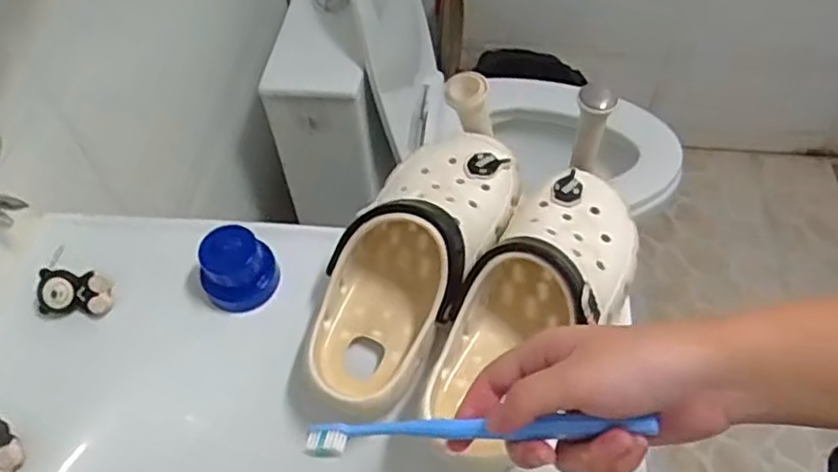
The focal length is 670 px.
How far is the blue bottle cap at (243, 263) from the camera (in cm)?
53.8
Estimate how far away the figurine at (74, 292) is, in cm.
54.1
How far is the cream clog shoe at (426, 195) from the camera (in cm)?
51.8
